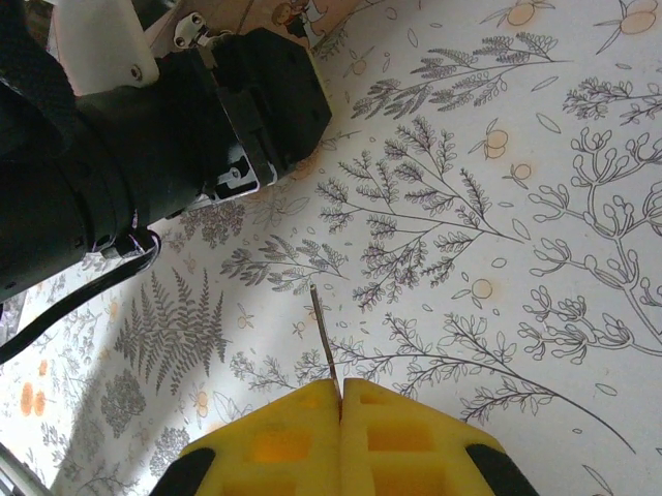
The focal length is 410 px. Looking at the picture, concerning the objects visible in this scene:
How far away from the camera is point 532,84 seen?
7.11 inches

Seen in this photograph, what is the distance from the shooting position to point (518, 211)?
0.581ft

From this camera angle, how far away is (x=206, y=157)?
0.177 meters

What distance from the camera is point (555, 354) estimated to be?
0.161 m

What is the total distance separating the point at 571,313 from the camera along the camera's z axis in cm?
16.0

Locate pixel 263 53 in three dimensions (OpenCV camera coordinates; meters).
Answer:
(-0.031, -0.086, 0.178)

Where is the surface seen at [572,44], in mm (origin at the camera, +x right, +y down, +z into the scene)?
(103, -88, 173)

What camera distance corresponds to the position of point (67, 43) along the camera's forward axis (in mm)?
176

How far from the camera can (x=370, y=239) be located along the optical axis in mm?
221

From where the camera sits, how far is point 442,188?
20.0 centimetres

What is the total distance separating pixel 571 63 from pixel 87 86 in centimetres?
21.3

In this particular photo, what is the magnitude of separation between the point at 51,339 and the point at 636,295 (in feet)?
1.773

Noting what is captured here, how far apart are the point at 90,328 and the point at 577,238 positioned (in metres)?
0.427

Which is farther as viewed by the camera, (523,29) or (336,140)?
(336,140)

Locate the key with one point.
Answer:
[322, 331]

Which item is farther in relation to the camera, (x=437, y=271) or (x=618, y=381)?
(x=437, y=271)

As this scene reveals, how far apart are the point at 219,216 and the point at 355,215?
0.121 m

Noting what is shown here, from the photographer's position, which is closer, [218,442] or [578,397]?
[218,442]
